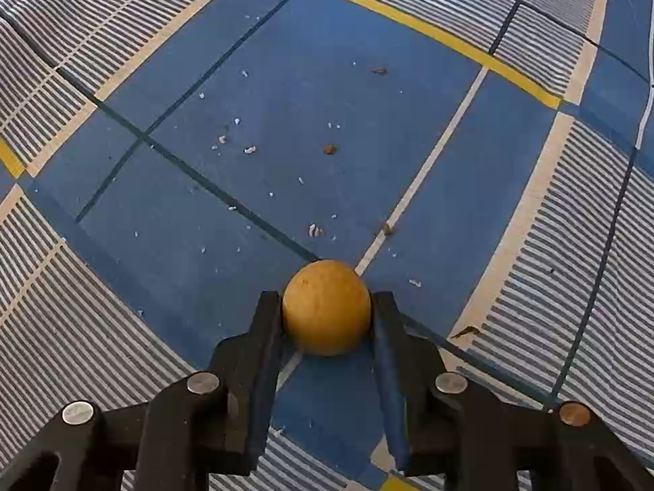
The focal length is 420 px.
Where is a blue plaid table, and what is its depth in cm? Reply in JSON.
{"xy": [265, 72], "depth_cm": 16.3}
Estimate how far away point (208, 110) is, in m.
0.156
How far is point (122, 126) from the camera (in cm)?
15.5
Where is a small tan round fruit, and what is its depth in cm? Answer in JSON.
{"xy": [328, 305], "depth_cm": 10.7}
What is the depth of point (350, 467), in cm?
10.5
